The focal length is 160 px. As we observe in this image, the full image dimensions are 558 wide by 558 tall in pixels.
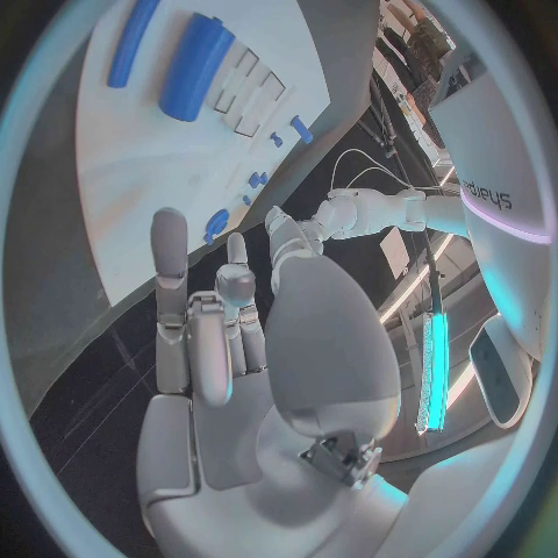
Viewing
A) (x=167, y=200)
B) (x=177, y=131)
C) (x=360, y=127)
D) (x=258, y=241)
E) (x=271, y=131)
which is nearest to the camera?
(x=177, y=131)

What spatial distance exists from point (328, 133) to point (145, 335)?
1010mm

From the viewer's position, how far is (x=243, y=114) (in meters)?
0.129

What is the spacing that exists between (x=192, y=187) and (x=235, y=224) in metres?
0.283

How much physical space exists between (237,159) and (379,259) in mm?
1141

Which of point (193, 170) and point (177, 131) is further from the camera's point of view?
point (193, 170)

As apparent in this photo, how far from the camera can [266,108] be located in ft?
0.463

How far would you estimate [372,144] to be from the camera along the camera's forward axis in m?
0.546

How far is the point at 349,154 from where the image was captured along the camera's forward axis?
0.607m

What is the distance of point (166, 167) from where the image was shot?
0.126 meters

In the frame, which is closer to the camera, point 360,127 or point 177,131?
point 177,131

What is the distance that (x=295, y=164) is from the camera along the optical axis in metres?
0.445

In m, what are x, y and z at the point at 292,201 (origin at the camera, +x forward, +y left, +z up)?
(0.790, -0.098, 0.325)

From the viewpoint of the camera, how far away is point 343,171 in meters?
0.647

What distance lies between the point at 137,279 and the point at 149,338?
0.586 m

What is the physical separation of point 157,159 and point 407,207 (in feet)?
1.990

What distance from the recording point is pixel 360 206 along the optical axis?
362 mm

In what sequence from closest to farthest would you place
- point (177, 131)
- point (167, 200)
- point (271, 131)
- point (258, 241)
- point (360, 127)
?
point (177, 131)
point (167, 200)
point (271, 131)
point (360, 127)
point (258, 241)

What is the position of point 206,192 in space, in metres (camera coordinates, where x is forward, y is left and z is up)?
(0.221, 0.106, 0.109)

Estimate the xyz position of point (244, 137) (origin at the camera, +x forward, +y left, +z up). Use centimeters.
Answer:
(18.4, 4.0, 15.7)

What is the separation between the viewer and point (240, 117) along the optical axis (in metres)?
0.130

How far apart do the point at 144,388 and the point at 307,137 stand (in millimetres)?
960

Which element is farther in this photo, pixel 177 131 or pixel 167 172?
pixel 167 172
